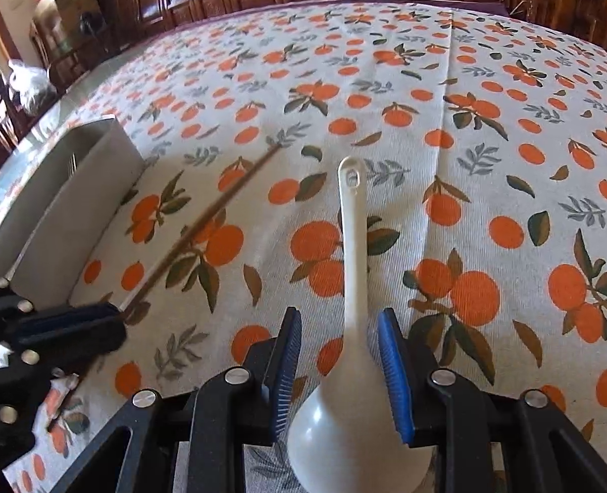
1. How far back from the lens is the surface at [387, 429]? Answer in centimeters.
Around 9.2 cm
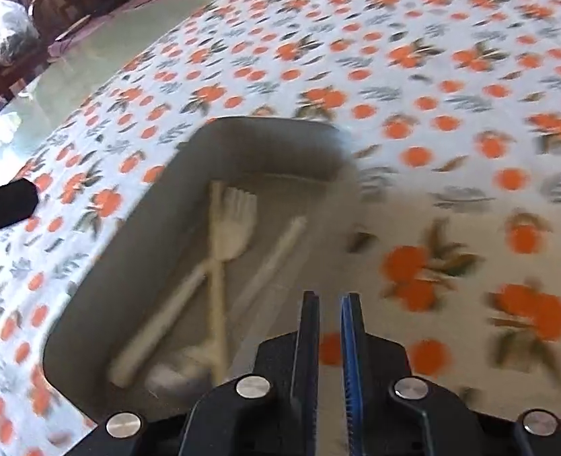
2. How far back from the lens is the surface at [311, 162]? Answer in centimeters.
Around 28.1 cm
